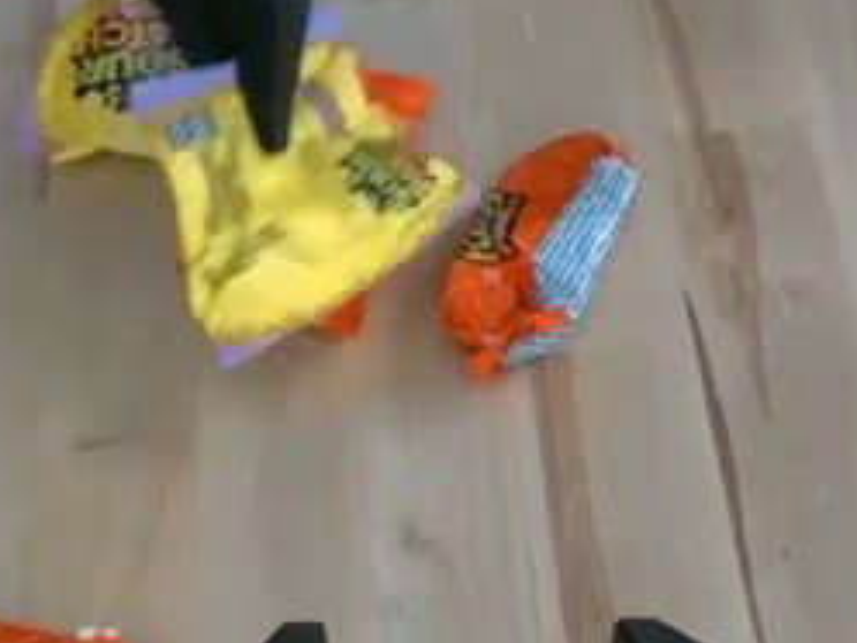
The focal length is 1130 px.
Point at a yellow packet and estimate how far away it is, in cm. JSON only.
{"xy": [302, 219], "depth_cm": 28.4}
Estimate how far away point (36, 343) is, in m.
0.309
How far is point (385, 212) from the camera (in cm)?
28.3
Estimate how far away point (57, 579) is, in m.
0.283
